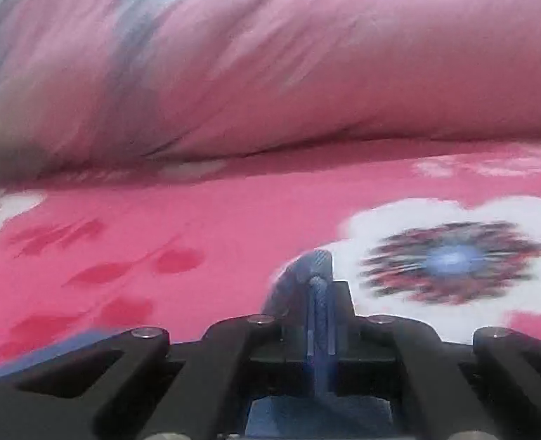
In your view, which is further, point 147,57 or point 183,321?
point 147,57

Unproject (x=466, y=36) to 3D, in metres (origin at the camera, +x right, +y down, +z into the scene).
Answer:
(0.212, -0.198, 0.519)

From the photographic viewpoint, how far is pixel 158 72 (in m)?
0.585

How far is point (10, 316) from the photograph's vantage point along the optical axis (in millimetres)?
385

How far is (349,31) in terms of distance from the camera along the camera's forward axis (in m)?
0.532

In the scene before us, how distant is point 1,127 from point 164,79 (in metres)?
0.264

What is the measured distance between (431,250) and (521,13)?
32.0 centimetres

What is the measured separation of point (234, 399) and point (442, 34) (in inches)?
20.97

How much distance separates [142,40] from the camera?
0.577m

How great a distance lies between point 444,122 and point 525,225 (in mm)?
219

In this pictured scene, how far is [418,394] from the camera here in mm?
71

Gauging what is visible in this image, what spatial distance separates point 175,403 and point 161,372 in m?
0.018

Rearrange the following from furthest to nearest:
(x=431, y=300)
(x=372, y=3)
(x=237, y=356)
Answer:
(x=372, y=3) → (x=431, y=300) → (x=237, y=356)

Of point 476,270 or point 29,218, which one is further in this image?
point 29,218

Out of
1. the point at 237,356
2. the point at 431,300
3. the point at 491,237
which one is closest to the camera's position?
the point at 237,356

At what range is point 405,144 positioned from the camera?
1.994 ft

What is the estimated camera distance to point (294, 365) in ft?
0.313

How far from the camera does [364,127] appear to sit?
61.0cm

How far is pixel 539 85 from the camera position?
53.7 centimetres

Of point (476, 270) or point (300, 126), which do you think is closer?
point (476, 270)

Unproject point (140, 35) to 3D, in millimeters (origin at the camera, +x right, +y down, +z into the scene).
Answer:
(-157, -213, 578)

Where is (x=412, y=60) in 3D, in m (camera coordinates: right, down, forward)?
(0.152, -0.173, 0.536)

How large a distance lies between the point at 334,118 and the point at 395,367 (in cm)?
53.2
